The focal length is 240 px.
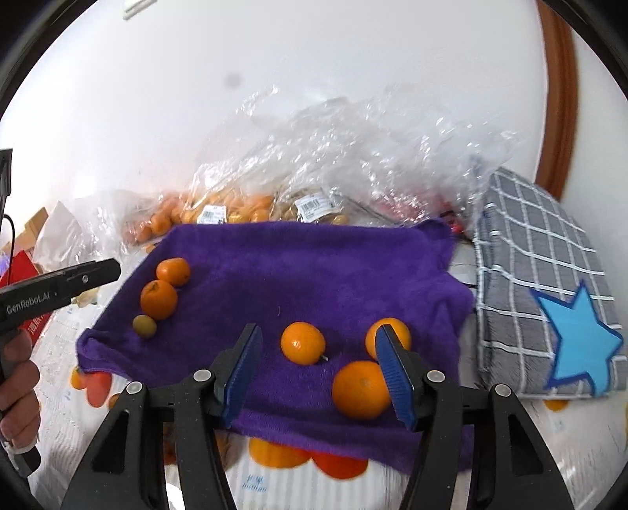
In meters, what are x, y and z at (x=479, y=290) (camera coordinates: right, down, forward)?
(0.155, 0.023, 0.195)

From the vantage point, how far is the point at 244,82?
300 mm

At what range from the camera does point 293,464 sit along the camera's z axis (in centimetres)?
12.1

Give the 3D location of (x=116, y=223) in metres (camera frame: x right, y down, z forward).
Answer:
(-0.342, -0.072, 0.299)

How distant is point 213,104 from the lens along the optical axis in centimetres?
32.2

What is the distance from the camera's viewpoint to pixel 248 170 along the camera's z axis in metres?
0.347

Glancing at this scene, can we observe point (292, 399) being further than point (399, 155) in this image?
No

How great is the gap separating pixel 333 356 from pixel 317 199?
20.6 cm

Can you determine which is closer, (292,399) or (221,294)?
(292,399)

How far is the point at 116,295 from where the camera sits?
0.660 feet

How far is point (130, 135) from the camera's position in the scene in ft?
1.120

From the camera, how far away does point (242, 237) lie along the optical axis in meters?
0.285

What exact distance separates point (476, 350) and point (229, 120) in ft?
1.466

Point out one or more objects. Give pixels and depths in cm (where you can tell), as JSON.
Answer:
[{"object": "blue star", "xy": [550, 314]}, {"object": "purple towel", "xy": [314, 267], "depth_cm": 26.2}]

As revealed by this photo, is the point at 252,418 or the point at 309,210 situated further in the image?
the point at 309,210

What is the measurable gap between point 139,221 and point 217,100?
24.7 cm

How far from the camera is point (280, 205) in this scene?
31.8 cm

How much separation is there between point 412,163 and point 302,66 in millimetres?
238
